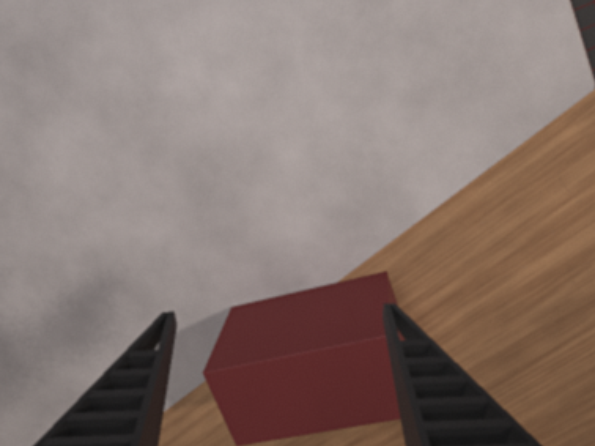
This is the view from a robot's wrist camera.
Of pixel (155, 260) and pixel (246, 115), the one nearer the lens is pixel (246, 115).
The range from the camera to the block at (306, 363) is 0.27 m.
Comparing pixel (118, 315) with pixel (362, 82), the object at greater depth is pixel (118, 315).
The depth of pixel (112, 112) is 0.29 m.
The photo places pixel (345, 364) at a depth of 0.27 m.
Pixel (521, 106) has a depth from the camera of 0.26 m.
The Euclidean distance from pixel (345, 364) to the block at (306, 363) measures 0.02 m.
